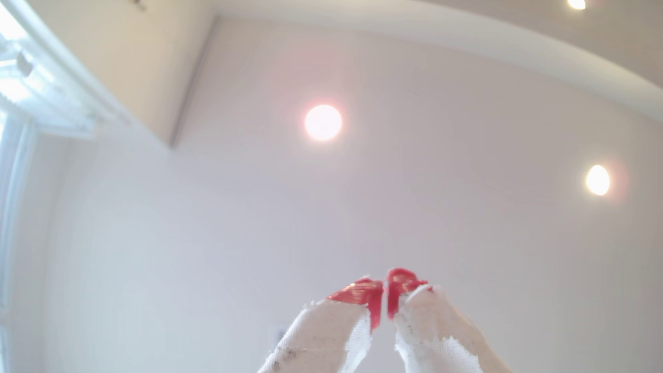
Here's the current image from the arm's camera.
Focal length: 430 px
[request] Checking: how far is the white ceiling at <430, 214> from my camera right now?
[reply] 51.6 centimeters
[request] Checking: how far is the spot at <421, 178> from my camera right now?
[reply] 52.3 centimeters
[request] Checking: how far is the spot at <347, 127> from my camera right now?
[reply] 53.3 centimeters
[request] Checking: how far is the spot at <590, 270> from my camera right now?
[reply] 50.4 centimeters
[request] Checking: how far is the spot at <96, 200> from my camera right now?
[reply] 52.4 centimeters
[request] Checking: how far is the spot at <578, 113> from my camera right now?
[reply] 54.1 centimeters
